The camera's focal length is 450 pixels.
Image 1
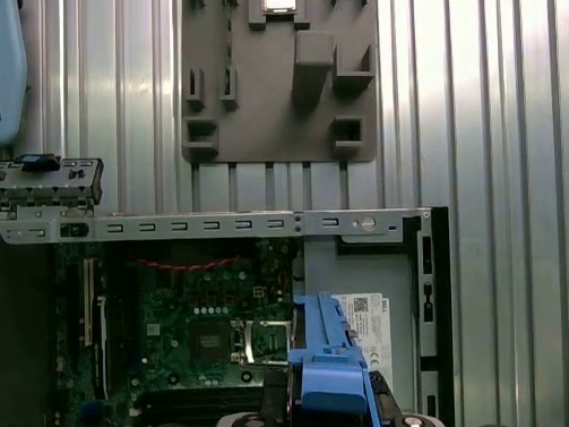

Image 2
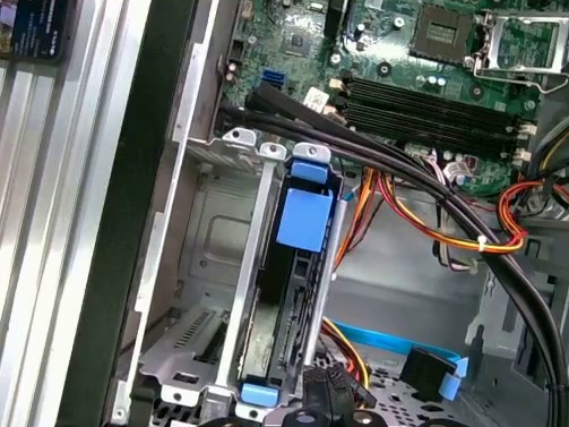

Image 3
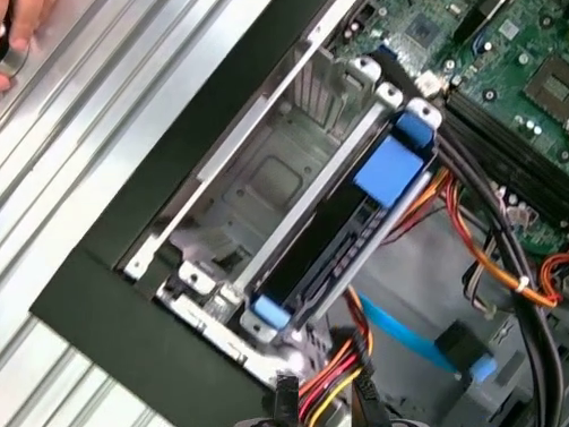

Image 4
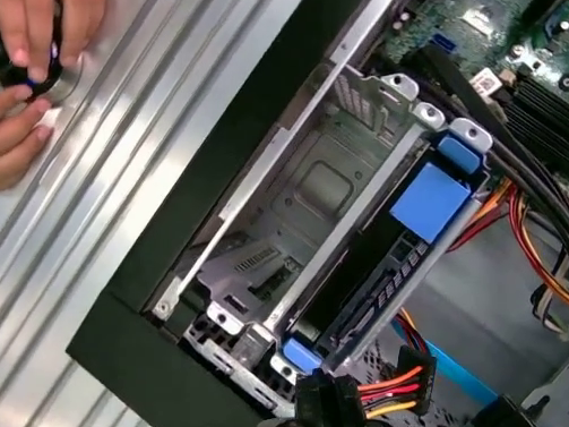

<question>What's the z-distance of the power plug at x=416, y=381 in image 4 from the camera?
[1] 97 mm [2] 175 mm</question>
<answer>2</answer>
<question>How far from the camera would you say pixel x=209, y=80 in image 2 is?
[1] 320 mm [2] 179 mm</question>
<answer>1</answer>
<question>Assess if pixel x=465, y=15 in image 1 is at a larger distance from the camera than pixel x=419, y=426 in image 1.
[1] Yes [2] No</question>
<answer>1</answer>
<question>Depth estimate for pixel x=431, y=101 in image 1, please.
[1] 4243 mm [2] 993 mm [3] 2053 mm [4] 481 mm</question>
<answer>4</answer>
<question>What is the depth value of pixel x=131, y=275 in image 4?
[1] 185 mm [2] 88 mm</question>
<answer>1</answer>
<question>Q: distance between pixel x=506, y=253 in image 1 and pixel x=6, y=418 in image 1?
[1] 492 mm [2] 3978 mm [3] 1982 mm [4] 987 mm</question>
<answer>1</answer>
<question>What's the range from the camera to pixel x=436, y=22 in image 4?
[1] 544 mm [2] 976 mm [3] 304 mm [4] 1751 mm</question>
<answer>3</answer>
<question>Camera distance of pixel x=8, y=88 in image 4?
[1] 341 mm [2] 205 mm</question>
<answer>1</answer>
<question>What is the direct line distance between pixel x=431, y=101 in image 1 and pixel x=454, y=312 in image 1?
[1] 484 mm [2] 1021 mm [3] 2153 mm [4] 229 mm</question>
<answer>4</answer>
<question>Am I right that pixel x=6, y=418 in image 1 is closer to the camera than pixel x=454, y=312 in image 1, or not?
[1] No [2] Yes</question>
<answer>2</answer>
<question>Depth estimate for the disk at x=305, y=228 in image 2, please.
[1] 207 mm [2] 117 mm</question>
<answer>1</answer>
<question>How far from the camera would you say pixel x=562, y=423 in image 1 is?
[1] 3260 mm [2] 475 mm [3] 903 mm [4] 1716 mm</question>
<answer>2</answer>
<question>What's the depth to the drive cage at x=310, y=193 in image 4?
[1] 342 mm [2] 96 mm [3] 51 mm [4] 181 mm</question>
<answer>1</answer>
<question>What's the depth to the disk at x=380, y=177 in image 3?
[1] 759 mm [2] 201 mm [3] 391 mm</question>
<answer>2</answer>
